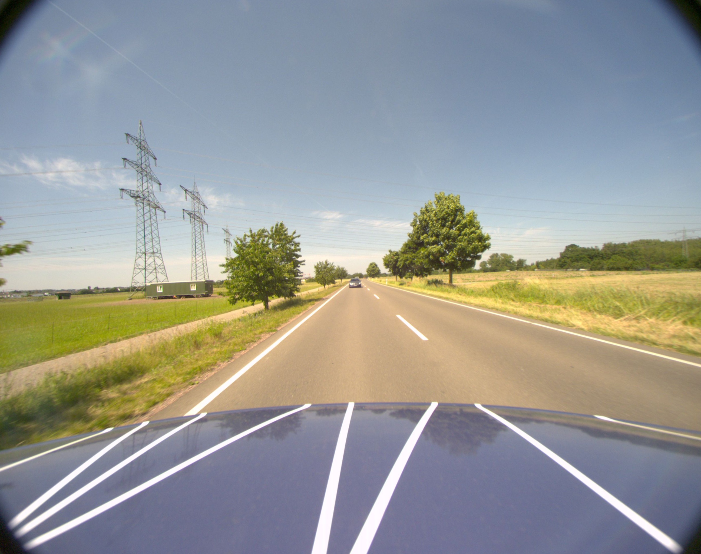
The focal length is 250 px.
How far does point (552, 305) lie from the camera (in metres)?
9.81

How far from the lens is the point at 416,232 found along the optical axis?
81.1 ft

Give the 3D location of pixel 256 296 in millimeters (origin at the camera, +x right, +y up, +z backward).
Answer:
(-5521, -999, -14301)

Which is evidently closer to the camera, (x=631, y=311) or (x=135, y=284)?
(x=631, y=311)

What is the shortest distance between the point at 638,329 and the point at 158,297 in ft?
213

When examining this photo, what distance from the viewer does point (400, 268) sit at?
38446 millimetres

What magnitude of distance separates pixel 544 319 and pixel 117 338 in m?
19.3

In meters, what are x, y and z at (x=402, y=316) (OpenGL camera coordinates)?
(2.10, -1.52, -10.25)

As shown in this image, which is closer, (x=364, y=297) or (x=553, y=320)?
(x=553, y=320)

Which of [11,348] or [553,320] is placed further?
[11,348]

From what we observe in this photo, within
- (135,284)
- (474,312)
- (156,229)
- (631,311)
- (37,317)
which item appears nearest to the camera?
(631,311)

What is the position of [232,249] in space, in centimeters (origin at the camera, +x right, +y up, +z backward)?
(-605, 155, -1246)

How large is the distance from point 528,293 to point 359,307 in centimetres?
839

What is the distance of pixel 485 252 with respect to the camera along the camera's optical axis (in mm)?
23420

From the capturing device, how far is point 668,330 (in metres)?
6.00

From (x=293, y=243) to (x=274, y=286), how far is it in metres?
4.41

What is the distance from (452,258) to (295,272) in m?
13.5

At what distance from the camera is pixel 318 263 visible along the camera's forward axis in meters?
46.5

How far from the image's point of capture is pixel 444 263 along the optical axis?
23936 millimetres

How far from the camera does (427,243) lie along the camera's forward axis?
23218 millimetres

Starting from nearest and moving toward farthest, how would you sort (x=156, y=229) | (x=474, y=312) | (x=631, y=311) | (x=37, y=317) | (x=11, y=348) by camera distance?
(x=631, y=311) → (x=474, y=312) → (x=11, y=348) → (x=37, y=317) → (x=156, y=229)

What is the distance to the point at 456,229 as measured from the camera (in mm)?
23438

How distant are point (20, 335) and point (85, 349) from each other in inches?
371
